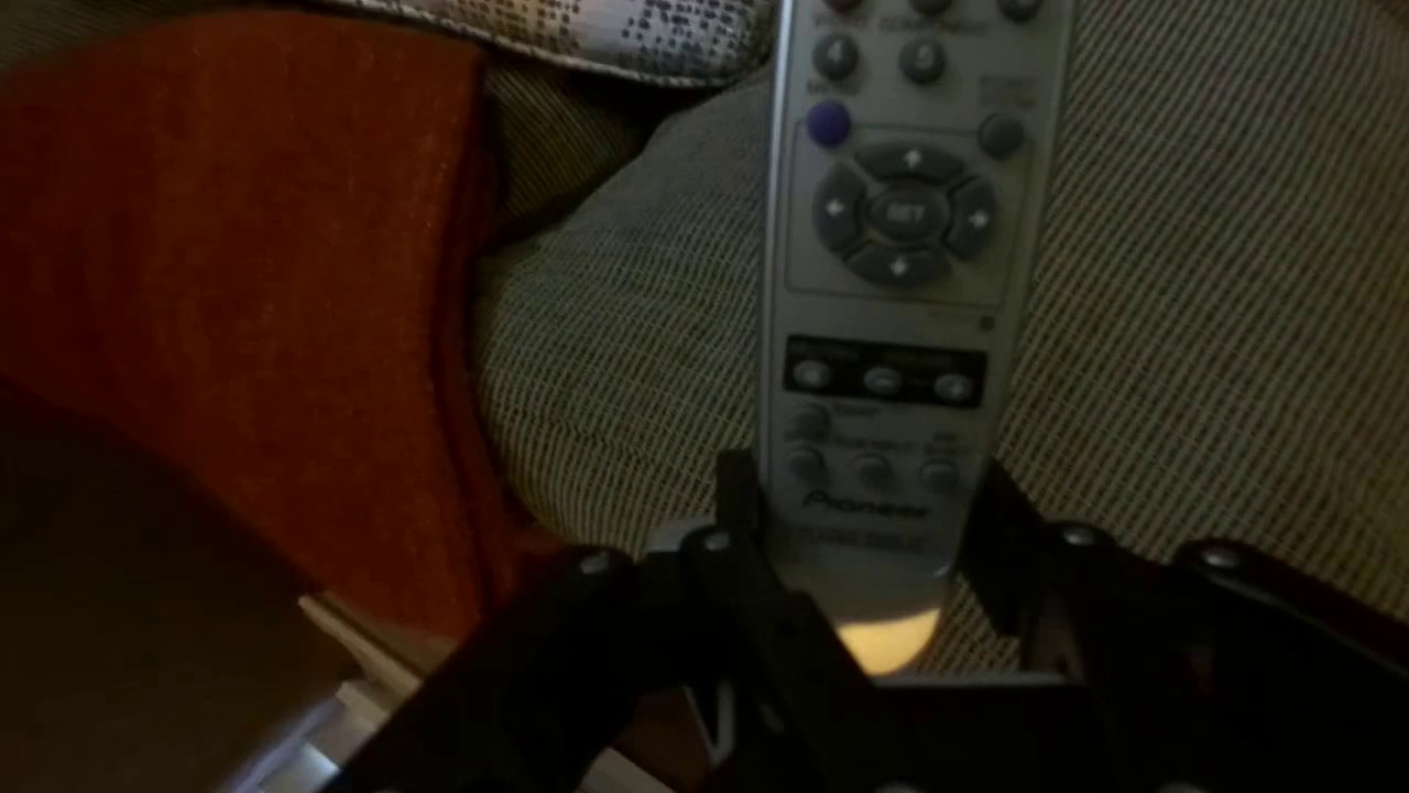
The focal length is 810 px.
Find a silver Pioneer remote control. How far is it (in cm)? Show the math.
Pixel: (917, 89)
Endpoints: (761, 289), (1023, 313)
Apparent size = √((1023 − 761)² + (313 − 289)²) = 263 px
Physical size ≈ 4.2 cm
Depth = focal length × physical size / apparent size = 810 × 4.2 / 263 = 12.9 cm
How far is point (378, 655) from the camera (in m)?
0.683
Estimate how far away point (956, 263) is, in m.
0.128
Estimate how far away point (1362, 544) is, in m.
0.293
